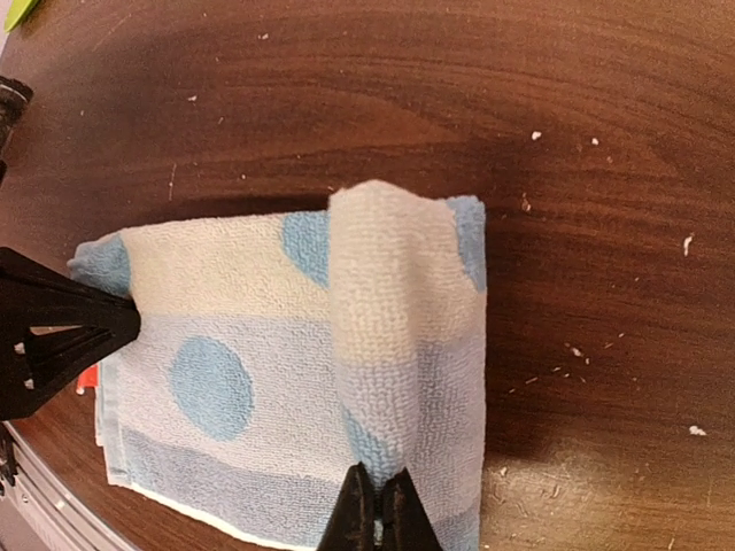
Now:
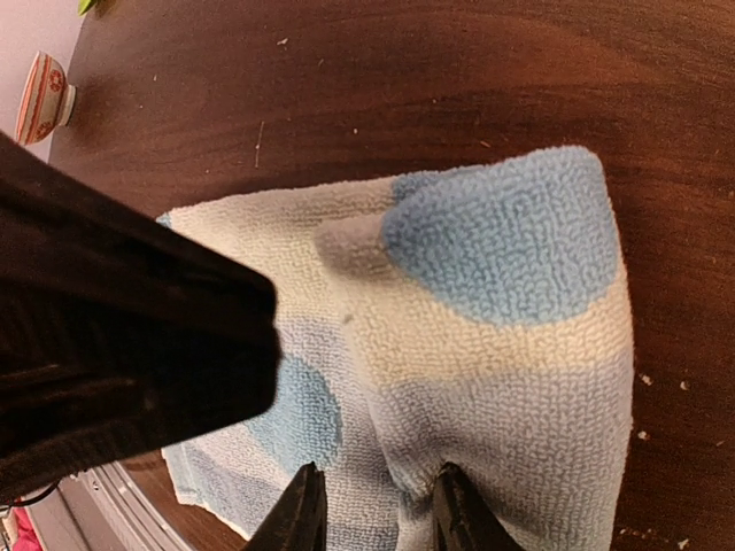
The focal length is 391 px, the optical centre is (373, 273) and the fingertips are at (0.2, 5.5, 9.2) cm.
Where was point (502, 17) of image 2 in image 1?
[351, 94]
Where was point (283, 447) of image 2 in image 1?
[208, 416]
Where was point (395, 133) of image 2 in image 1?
[271, 179]
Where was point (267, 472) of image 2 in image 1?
[194, 441]
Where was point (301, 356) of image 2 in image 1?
[224, 342]
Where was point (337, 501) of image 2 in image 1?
[254, 453]
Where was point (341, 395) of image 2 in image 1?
[253, 371]
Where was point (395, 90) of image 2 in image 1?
[272, 146]
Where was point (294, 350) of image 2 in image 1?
[220, 338]
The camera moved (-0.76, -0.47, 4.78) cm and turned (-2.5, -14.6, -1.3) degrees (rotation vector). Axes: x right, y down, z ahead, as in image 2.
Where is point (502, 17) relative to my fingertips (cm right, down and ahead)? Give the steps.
Same point in image 1: (351, 94)
Lens distortion: too large to triangulate
Estimated depth ≈ 9.0 cm
Right of the camera ≈ 3.6 cm
Down from the camera ≈ -7.2 cm
From the fingertips = (right, down, depth) − fingertips = (3.6, -7.2, 9.0) − (0.2, 5.5, 9.2) = (3.4, -12.7, -0.2) cm
Between the fingers? no
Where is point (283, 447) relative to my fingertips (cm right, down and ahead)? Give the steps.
Same point in image 1: (208, 416)
Lens distortion: significant, but it mostly cancels in the depth
Without the rotation = (208, 416) rotated by (2.5, 14.6, 1.3) degrees = (315, 385)
Parallax in y = 385 − 447 = -62 px
Pixels from centre = 385 − 273 = 112 px
Depth = (focal length × move down − pixels from centre × move ahead) / parallax = (391 × (-0.47) − 112 × 4.78) / (-62) = (-183.77 − 535.36) / (-62) = -719.13 / (-62) = 11.6 cm
Right of the camera ≈ -2.9 cm
Down from the camera ≈ 5.7 cm
From the fingertips = (right, down, depth) − fingertips = (-2.9, 5.7, 11.6) − (0.2, 5.5, 9.2) = (-3.1, 0.2, 2.4) cm
Between the fingers? no
